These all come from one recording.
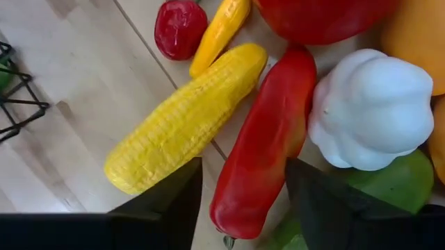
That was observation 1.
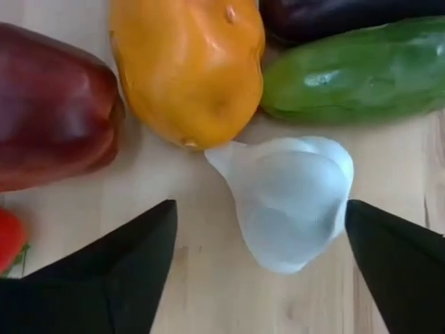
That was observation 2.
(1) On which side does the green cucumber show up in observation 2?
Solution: Right.
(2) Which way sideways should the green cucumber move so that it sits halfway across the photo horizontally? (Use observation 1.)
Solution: Left.
